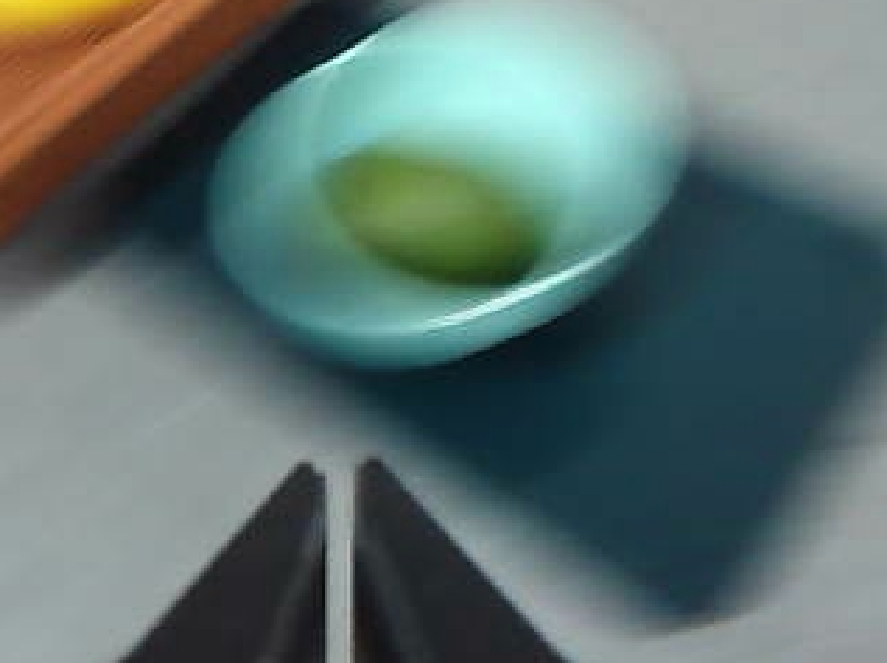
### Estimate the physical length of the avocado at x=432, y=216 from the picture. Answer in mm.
76 millimeters or so.

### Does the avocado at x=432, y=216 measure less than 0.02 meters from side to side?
No.

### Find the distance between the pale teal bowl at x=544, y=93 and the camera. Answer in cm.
The pale teal bowl at x=544, y=93 sits about 43 centimeters away.

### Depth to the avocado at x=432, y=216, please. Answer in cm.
Roughly 39 centimeters.

